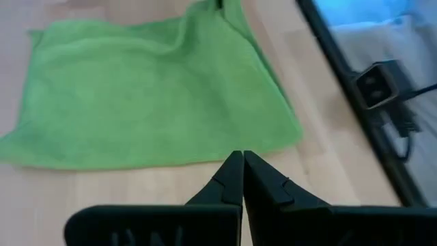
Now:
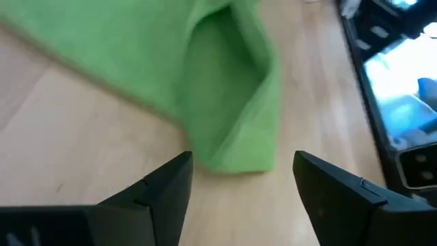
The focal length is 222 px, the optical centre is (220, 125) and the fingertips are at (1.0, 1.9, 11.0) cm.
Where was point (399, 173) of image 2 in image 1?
[360, 98]
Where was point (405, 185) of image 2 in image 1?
[365, 107]
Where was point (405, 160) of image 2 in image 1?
[360, 84]
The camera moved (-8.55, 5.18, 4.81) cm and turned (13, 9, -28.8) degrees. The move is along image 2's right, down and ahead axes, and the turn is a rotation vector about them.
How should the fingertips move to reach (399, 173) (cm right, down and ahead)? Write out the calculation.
In image 1: (360, 98)
Lens distortion: small
With the camera's turn undone = (360, 98) rotated by (-13, -9, 28.8) degrees = (304, 206)
Disparity in x = 304 − 399 = -95 px
Pixels from centre = 304 − 220 = 84 px
Depth = (focal length × move right − pixels from centre × move ahead) ÷ disparity = (222 × (-8.55) − 84 × 4.81) ÷ (-95) = (-1898.1 − 404.04) ÷ (-95) = -2302.14 ÷ (-95) = 24.2 cm
Right of the camera ≈ 19.9 cm
Down from the camera ≈ 5.4 cm
Offset = (right, down, depth) − fingertips = (19.9, 5.4, 24.2) − (1.0, 1.9, 11.0) = (18.9, 3.5, 13.2) cm
Would closing now pinch that exact spot? no
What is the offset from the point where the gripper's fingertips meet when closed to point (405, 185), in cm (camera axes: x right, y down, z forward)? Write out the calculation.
In image 1: (365, 107)
Lens distortion: small
With the camera's turn undone = (365, 107) rotated by (-13, -9, 28.8) degrees = (305, 216)
Disparity in x = 305 − 405 = -100 px
Pixels from centre = 305 − 220 = 85 px
Depth = (focal length × move right − pixels from centre × move ahead) ÷ disparity = (222 × (-8.55) − 85 × 4.81) ÷ (-100) = (-1898.1 − 408.85) ÷ (-100) = -2306.95 ÷ (-100) = 23.1 cm
Right of the camera ≈ 19.5 cm
Down from the camera ≈ 6.4 cm
Offset = (right, down, depth) − fingertips = (19.5, 6.4, 23.1) − (1.0, 1.9, 11.0) = (18.5, 4.5, 12.1) cm
Would closing now pinch that exact spot? no
